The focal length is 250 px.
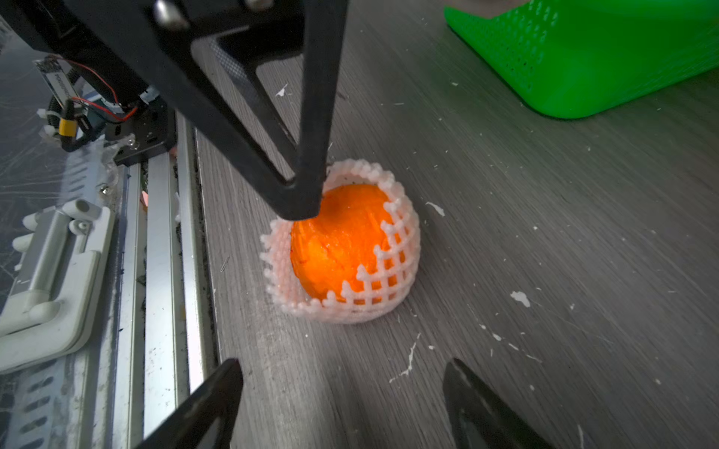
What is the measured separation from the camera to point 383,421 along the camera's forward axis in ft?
0.452

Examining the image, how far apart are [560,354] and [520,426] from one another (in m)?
0.106

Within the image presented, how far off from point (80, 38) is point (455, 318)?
37.7 cm

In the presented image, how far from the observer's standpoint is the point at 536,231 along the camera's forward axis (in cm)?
17.0

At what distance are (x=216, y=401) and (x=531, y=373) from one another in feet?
0.510

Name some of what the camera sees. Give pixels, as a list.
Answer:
- net (392, 271)

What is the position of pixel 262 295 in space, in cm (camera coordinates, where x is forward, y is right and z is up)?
(18.1, -6.0, -4.6)

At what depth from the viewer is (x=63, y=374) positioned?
0.171 metres

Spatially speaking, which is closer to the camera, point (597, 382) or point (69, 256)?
point (597, 382)

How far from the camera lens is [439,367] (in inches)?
5.68

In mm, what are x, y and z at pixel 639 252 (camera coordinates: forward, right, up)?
(155, 181, -15)

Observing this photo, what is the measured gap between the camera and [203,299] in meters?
0.187

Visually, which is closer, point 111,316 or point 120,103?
point 111,316

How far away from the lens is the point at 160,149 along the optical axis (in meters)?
0.259

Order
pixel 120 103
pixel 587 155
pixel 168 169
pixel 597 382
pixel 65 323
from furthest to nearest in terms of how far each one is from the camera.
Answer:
pixel 120 103
pixel 168 169
pixel 587 155
pixel 65 323
pixel 597 382

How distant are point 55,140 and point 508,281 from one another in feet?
1.529

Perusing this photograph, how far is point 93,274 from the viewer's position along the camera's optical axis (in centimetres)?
18.8

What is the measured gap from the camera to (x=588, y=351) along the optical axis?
0.138 m
